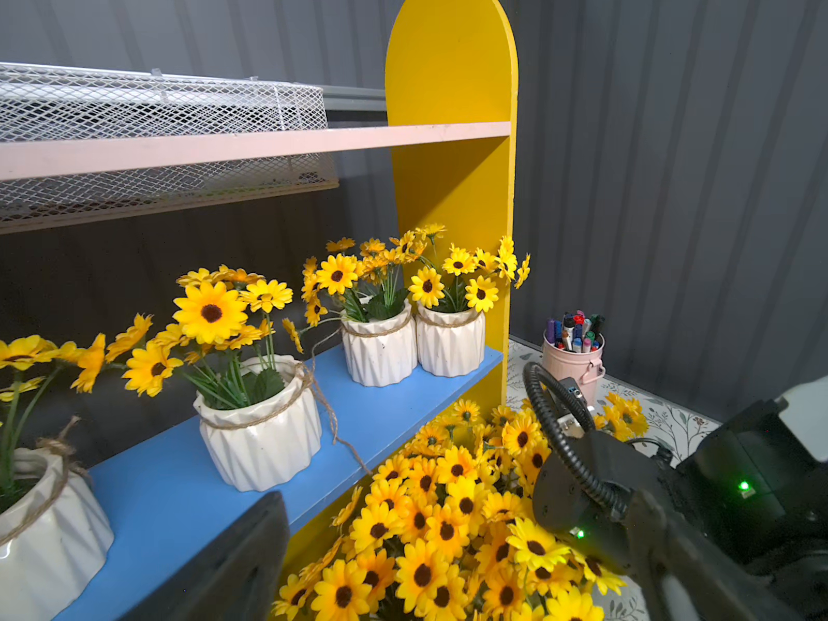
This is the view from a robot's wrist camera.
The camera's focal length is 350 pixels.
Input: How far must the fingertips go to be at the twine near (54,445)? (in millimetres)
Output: 311 mm
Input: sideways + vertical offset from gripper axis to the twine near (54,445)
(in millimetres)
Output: 274 mm left, 96 mm down
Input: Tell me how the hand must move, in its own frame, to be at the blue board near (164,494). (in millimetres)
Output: 255 mm left, 184 mm down, 140 mm forward
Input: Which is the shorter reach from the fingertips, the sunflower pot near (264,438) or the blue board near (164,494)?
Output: the sunflower pot
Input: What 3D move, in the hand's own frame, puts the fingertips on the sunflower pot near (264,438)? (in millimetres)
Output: 158 mm left, 130 mm down, 149 mm forward
